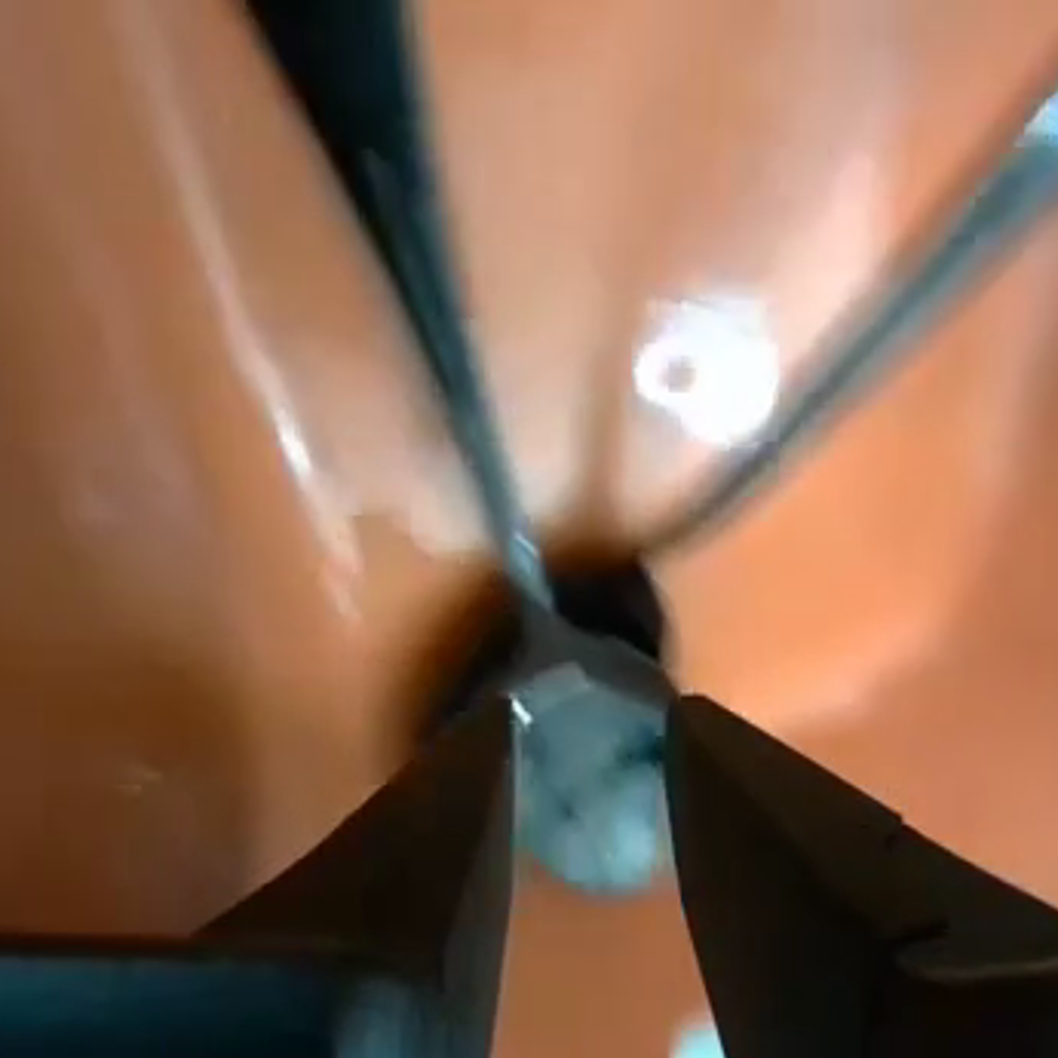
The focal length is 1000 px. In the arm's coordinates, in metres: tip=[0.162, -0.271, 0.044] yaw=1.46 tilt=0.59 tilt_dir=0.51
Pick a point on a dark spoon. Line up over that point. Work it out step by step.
Dark spoon: pixel (427, 341)
Where the gripper would land: (434, 451)
Gap right in the image ≈ 0.001 m
Gap up in the image ≈ 0.018 m
Image right, in the arm's axes = (cos(yaw), sin(yaw)) = (cos(1.46), sin(1.46)) = (0.111, 0.994)
Image up, in the arm's axes = (-sin(yaw), cos(yaw)) = (-0.994, 0.111)
Move = gap right × image right + gap up × image up = 0.001 × (0.111, 0.994) + 0.018 × (-0.994, 0.111) = (-0.018, 0.003) m
New position = tip + move = (0.162, -0.271) + (-0.018, 0.003) = (0.144, -0.268) m
Distance to move = √((-0.018)² + 0.003²) = 0.018 m
Already lined up (within 0.02 m)? 0.018 < 0.02, so yes
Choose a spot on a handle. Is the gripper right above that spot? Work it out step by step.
Handle: pixel (397, 246)
Where the gripper would land: (434, 451)
Gap right in the image ≈ -0.003 m
Gap up in the image ≈ 0.032 m
Image right, in the arm's axes = (cos(yaw), sin(yaw)) = (cos(1.46), sin(1.46)) = (0.111, 0.994)
Image up, in the arm's axes = (-sin(yaw), cos(yaw)) = (-0.994, 0.111)
Move = gap right × image right + gap up × image up = -0.003 × (0.111, 0.994) + 0.032 × (-0.994, 0.111) = (-0.032, 0.001) m
New position = tip + move = (0.162, -0.271) + (-0.032, 0.001) = (0.130, -0.270) m
Distance to move = √((-0.032)² + 0.001²) = 0.032 m
Lined up (within 0.02 m)? 0.032 ≥ 0.02, so no
